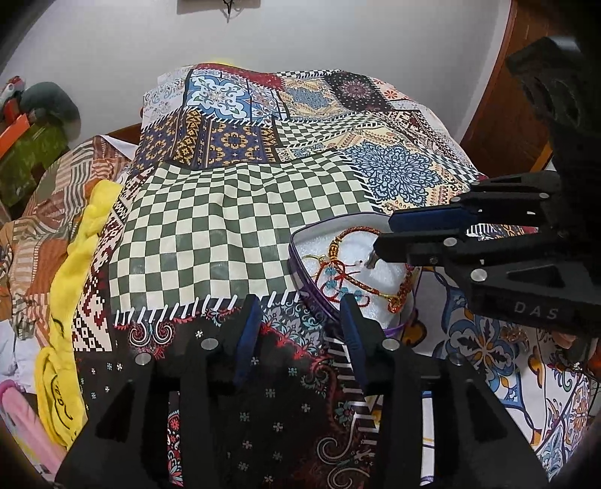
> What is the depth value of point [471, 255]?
I'd say 8.0 cm.
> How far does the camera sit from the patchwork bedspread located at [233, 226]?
Around 19.9 cm.
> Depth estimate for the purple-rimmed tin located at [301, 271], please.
Depth: 15.6 cm.
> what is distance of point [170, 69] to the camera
Looks like 79.7 cm.
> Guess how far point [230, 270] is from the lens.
The depth is 17.2 cm.
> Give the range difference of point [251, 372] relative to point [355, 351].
4.1 cm behind.
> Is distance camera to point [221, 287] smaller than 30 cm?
yep
